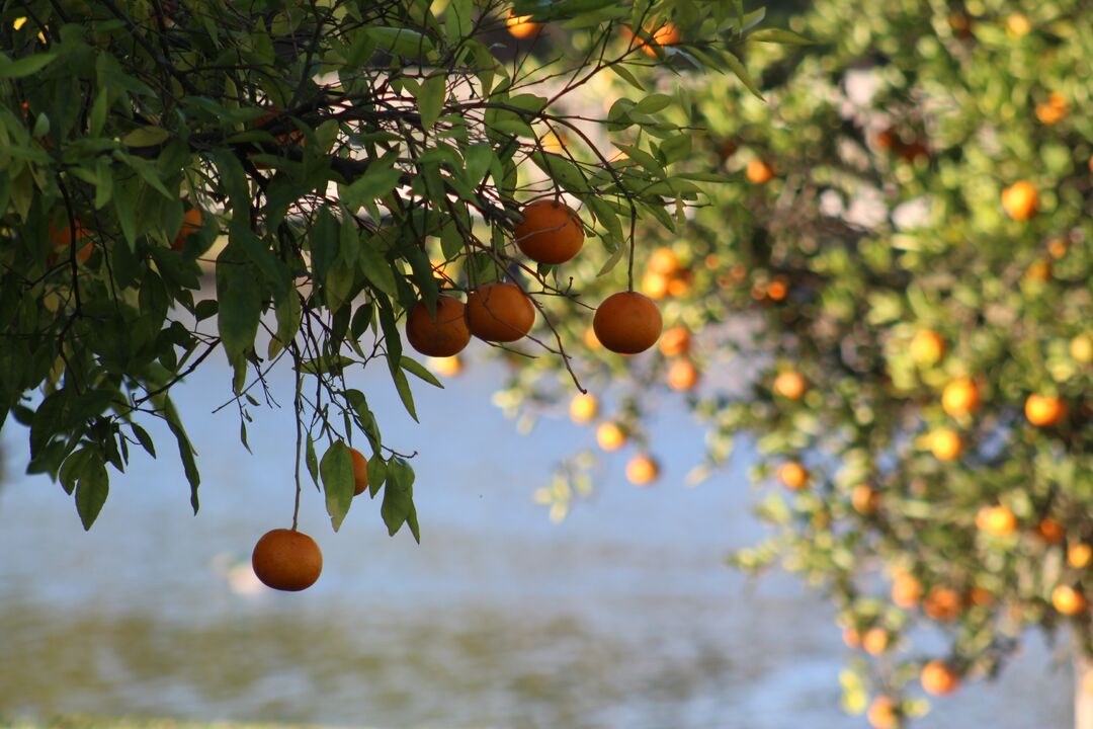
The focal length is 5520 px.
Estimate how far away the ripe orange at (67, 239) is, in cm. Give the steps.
Edge pixels: (52, 243), (94, 243)
Real size ≈ 4.1 cm
Size in pixels = 94 - 52 = 42 px
Depth = focal length · real size / size in pixels = 5520 · 4.1 / 42 = 538.9 cm
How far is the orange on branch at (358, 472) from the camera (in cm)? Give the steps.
Edge pixels: (354, 448), (359, 495)
Real size ≈ 4.5 cm
Size in pixels = √((359 - 354)² + (495 - 448)²) = 47 px
Depth = focal length · real size / size in pixels = 5520 · 4.5 / 47 = 528.5 cm
